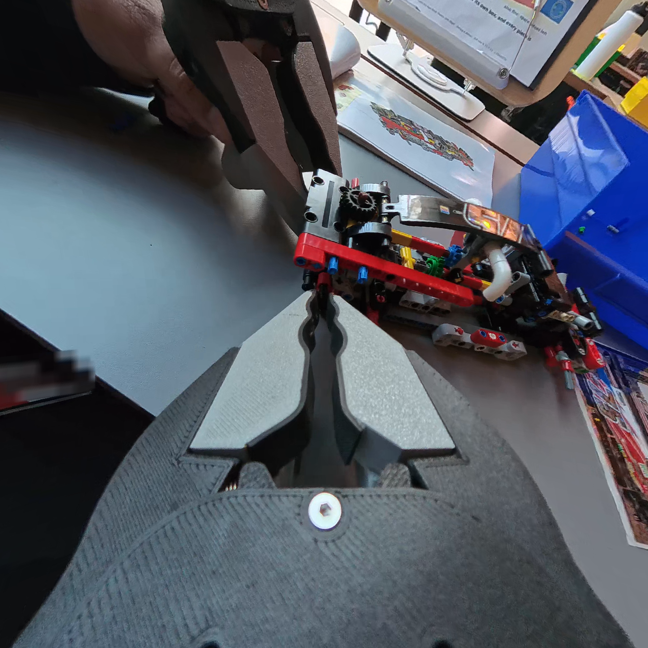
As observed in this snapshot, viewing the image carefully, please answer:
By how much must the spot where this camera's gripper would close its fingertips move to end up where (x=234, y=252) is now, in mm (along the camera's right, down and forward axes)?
(-56, -31, 19)

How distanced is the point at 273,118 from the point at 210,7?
0.149ft

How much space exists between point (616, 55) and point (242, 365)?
7.235ft

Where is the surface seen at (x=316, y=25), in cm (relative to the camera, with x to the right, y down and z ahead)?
(-0.4, -18.0, 16.4)

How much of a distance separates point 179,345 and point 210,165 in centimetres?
14.8

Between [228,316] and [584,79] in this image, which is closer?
[228,316]

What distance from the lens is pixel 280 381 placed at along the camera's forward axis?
0.271 feet

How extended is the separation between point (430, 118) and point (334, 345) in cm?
44.8

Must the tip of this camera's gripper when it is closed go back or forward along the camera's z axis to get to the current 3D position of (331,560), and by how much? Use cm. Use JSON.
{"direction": "back", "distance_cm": 10.9}

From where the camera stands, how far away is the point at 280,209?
168 mm

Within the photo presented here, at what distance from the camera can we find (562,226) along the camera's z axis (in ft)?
0.76

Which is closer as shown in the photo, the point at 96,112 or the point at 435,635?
the point at 435,635

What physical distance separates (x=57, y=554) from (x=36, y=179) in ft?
0.69

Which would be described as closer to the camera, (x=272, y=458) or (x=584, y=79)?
(x=272, y=458)

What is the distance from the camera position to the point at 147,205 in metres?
0.17

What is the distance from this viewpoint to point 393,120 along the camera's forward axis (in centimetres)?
34.7

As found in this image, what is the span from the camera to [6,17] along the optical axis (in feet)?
0.47

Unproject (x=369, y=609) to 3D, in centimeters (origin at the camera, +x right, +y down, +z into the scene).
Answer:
(0.6, 4.1, 3.9)

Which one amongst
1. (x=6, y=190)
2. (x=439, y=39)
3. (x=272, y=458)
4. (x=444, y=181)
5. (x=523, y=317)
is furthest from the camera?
(x=439, y=39)

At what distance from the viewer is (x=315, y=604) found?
0.04 m

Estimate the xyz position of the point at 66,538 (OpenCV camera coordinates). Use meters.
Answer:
(-0.149, 0.124, 0.157)

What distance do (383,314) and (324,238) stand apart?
6.3 centimetres

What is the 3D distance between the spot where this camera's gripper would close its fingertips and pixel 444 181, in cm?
26.2

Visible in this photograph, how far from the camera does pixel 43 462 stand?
17.1 cm

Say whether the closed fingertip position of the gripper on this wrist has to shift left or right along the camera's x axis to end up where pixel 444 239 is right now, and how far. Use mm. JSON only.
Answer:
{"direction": "right", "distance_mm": 116}

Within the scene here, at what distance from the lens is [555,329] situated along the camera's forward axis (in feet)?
0.62

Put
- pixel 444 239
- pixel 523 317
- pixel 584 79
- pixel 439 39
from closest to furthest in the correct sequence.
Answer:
pixel 523 317, pixel 444 239, pixel 439 39, pixel 584 79
